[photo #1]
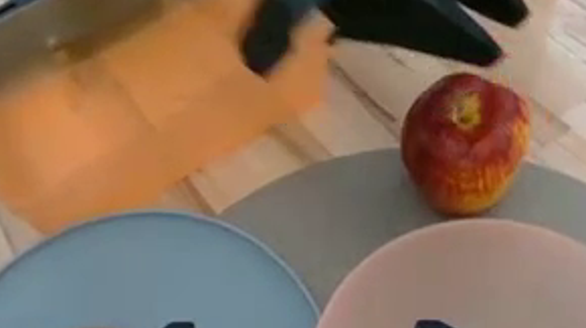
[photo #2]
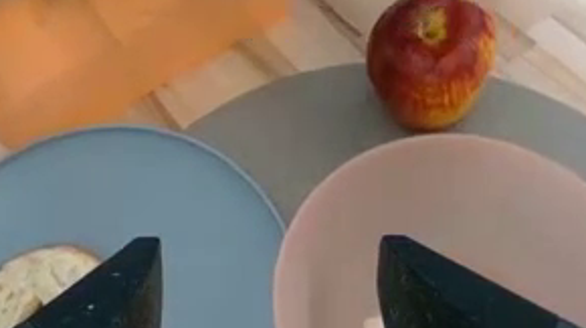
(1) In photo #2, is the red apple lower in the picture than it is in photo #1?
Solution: no
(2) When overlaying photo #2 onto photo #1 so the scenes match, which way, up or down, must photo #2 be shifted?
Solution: down
